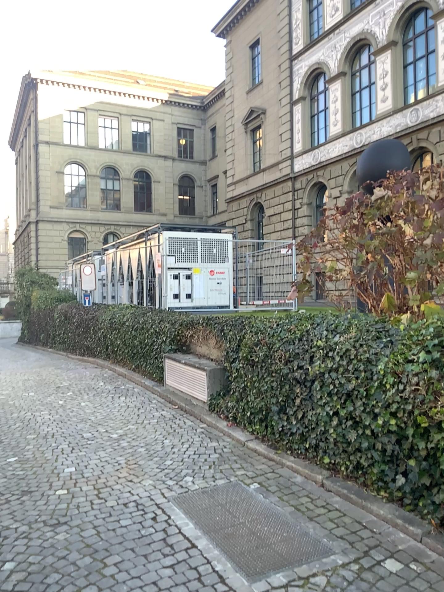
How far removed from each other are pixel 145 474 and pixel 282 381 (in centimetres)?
158

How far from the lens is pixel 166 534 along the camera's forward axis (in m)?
3.33

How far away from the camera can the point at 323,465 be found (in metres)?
4.27

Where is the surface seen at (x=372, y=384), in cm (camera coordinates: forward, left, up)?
(376, -116, -72)

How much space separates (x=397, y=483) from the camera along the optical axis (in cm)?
352

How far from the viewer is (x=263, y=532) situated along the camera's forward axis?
330 centimetres

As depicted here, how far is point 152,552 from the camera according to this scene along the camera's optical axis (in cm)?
311

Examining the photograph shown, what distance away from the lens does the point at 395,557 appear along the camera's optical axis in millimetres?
2961

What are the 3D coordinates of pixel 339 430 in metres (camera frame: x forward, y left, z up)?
(4.09, -0.99, -1.17)

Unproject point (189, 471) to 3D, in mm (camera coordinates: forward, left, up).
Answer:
(4398, 282, -1634)

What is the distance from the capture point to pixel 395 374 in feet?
11.7

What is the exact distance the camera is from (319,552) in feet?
9.96

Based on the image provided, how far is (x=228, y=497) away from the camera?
3.84 meters

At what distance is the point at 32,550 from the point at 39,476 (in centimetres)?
129
